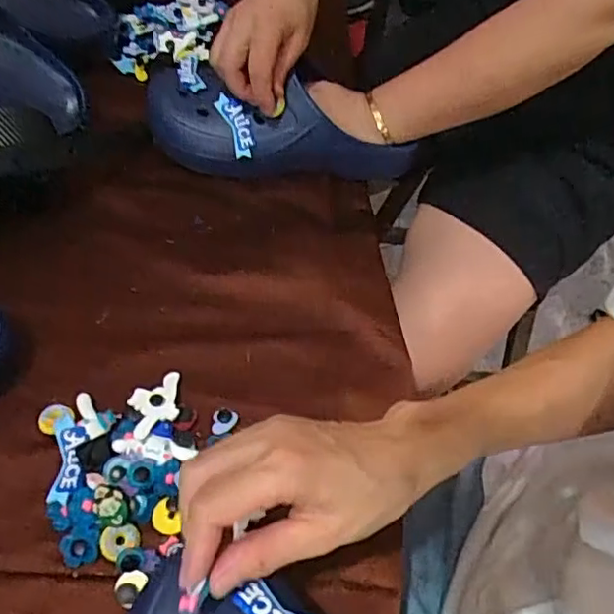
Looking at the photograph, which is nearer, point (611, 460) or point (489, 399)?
point (489, 399)

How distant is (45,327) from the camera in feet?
1.611

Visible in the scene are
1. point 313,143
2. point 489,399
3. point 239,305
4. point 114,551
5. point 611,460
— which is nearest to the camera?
point 489,399

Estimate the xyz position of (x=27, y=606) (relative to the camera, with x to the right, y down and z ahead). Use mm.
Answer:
(-172, 184, 377)

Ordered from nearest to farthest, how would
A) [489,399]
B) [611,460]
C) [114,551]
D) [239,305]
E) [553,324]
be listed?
[489,399]
[114,551]
[611,460]
[239,305]
[553,324]

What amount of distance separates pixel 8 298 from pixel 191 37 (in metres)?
0.429

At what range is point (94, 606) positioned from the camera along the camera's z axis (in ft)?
1.238

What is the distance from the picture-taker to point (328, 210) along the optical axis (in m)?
0.619

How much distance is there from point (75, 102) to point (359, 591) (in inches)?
20.65

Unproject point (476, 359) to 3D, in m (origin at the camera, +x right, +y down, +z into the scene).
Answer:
(0.186, 0.058, 0.671)

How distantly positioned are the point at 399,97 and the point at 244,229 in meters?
0.195

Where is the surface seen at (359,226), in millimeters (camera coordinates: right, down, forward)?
(53, -80, 612)

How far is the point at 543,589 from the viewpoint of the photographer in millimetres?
394

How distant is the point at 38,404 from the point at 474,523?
13.91 inches

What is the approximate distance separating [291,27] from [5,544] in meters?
0.464

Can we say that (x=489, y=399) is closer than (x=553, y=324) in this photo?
Yes

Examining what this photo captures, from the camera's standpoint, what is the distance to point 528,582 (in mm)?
410

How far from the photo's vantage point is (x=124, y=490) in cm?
39.9

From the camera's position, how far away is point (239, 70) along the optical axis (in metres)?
0.549

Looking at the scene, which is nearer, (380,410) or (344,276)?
(380,410)

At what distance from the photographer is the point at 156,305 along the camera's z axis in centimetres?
52.0

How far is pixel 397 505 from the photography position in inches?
12.15

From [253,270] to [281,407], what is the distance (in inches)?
5.34
